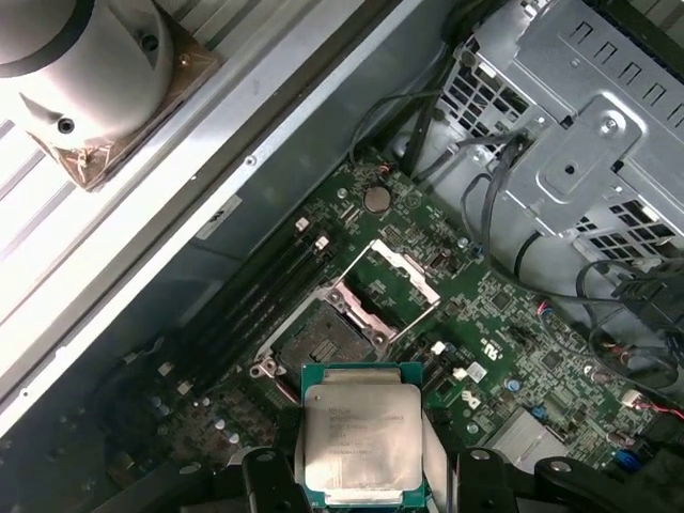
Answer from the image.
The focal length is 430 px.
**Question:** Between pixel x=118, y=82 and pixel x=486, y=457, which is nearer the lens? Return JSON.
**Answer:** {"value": "pixel x=486, y=457"}

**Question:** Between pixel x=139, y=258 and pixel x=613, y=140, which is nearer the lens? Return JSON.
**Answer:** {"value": "pixel x=139, y=258"}

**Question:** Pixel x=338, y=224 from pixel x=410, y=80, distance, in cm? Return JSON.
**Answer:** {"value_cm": 12.4}

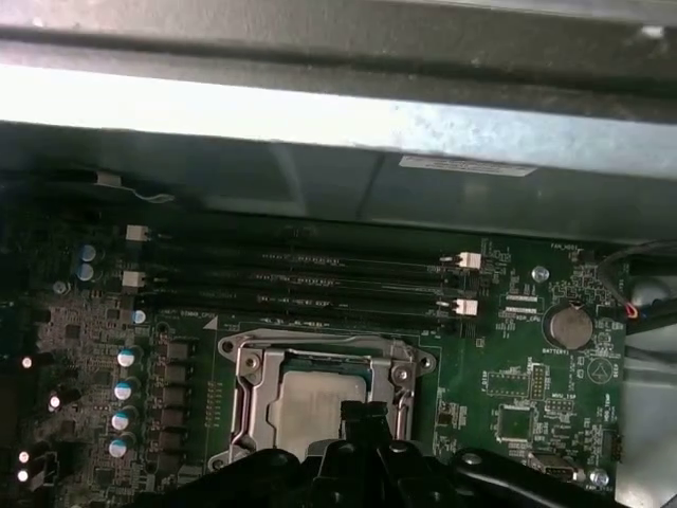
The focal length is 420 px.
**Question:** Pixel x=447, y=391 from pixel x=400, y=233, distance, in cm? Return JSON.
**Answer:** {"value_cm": 7.8}

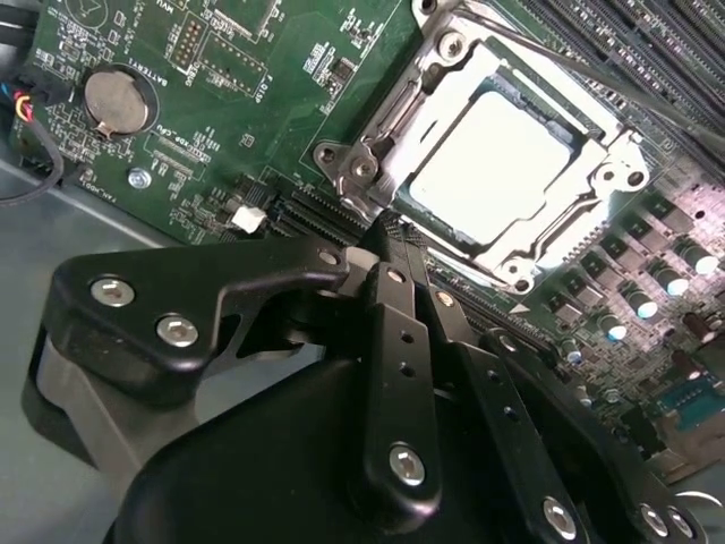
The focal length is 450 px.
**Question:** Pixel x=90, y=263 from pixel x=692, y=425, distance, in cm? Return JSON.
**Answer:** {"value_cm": 25.2}

